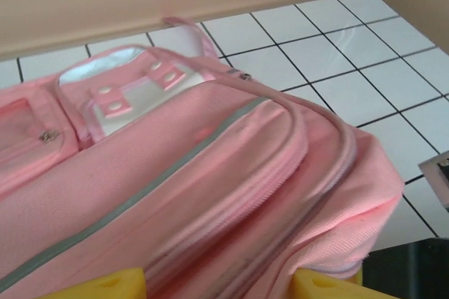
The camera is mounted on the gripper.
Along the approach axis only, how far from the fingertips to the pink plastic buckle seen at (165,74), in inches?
9.9in.
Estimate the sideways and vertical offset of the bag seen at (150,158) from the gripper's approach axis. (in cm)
Left by 5.1cm, down by 2.4cm.
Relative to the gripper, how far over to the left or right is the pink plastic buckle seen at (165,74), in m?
Left by 0.049m.
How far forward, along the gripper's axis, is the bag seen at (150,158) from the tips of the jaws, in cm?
15.2cm.
